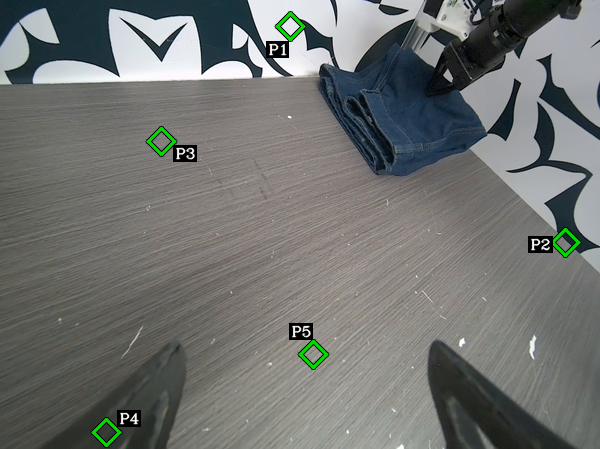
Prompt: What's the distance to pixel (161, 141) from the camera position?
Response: 32.1 centimeters

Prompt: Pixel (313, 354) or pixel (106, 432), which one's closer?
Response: pixel (106, 432)

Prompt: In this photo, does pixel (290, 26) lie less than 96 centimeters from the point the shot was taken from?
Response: yes

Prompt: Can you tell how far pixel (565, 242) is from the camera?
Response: 47.7 centimeters

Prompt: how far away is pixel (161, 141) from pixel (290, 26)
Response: 33.1 centimeters

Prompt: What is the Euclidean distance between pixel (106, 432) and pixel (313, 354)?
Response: 20.1 centimeters

